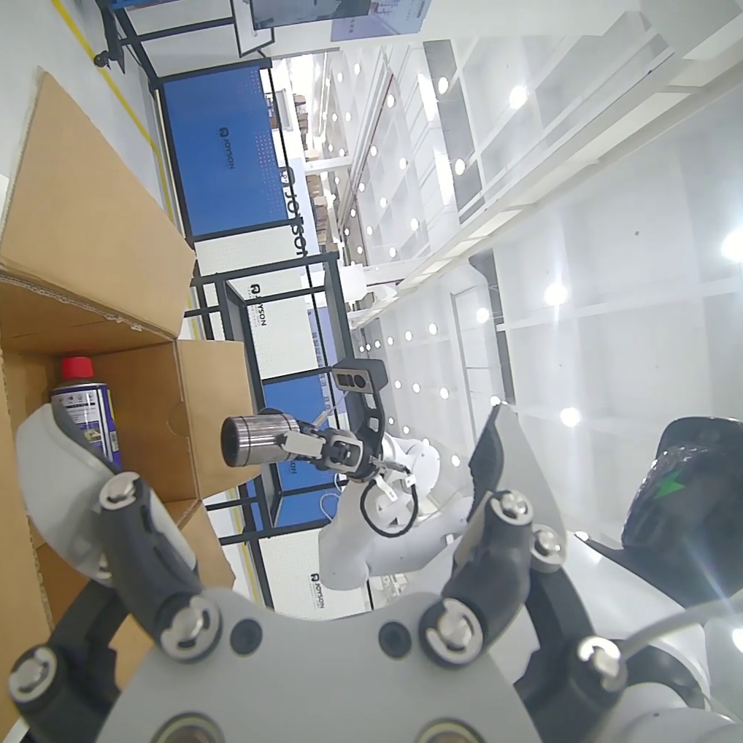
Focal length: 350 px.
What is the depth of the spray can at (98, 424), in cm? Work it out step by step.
Real span ≈ 14.1 cm
Edge pixels: (61, 363), (120, 459)
Apparent span = √((120 - 61)² + (459 - 363)²) = 113 px
Depth = focal length × real span / apparent span = 350 × 14.1 / 113 = 43.7 cm
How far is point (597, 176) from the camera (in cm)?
372.6
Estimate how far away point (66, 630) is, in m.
0.073
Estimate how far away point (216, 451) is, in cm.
52.6
